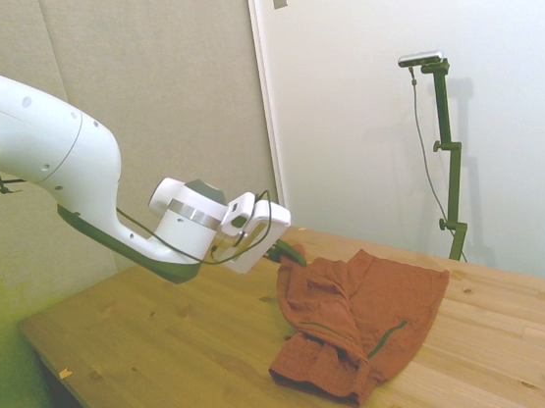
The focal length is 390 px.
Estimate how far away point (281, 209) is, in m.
0.758
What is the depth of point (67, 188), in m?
0.487
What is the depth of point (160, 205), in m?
0.718
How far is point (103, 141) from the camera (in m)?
0.501
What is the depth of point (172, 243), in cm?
63.1
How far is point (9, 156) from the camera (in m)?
0.428
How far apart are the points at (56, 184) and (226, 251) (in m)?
0.400
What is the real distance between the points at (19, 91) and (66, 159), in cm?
8.7
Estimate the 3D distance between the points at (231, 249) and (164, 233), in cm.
19.9
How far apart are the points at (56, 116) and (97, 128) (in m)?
0.056
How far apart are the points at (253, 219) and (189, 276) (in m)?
0.163
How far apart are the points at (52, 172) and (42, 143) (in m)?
0.041
